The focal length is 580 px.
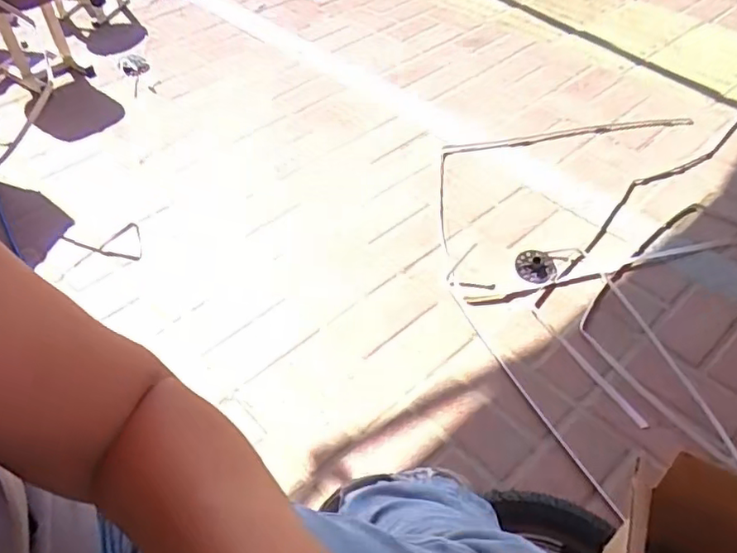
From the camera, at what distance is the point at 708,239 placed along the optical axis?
1.158 metres

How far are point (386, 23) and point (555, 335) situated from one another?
1110 mm

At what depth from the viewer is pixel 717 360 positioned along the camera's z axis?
38.44 inches

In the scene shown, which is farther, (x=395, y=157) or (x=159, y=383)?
(x=395, y=157)

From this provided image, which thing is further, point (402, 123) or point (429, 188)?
point (402, 123)

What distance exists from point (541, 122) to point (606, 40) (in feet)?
1.218

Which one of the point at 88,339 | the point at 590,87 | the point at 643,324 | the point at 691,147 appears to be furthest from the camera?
the point at 590,87

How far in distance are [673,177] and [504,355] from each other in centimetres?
62.4

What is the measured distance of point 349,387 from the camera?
3.208 ft

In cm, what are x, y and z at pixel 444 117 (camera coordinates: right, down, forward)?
(19.7, -41.0, 151.2)

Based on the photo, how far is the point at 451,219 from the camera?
3.931ft

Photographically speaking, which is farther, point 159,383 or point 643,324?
point 643,324

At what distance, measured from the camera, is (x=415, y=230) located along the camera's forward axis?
1.192 meters

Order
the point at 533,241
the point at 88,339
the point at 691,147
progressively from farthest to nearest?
the point at 691,147 → the point at 533,241 → the point at 88,339

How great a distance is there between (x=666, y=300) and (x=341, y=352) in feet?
1.968

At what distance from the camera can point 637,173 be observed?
4.248ft

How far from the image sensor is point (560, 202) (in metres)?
1.230

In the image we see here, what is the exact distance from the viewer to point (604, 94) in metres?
1.460

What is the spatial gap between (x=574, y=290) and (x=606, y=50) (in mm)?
802

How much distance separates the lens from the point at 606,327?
1.040 metres

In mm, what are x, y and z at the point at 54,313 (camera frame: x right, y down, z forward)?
(-152, 18, 280)

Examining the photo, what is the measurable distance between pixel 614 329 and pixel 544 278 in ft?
0.505

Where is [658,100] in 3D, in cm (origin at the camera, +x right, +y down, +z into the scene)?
(70.0, -42.5, 142.2)
